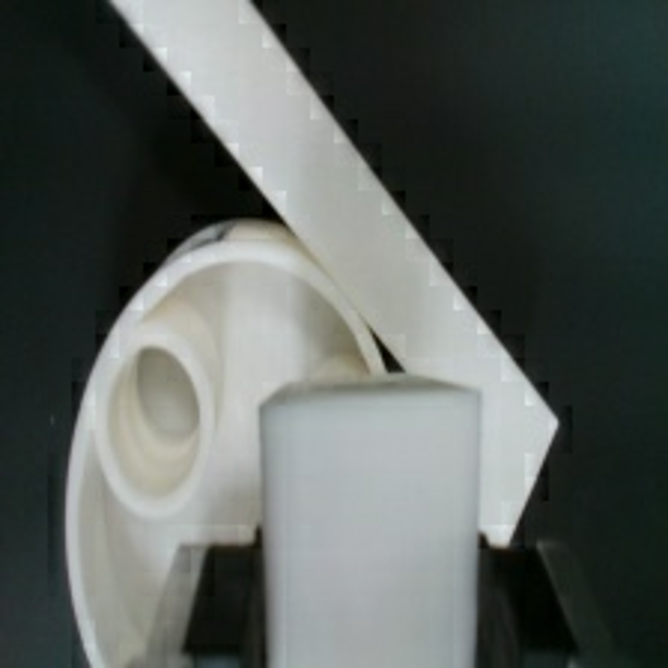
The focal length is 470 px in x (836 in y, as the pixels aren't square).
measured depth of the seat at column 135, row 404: 15 centimeters
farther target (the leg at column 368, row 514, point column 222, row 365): point column 222, row 365
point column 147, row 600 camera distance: 16 centimeters
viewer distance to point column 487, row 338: 14 centimeters
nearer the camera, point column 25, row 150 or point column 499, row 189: point column 25, row 150
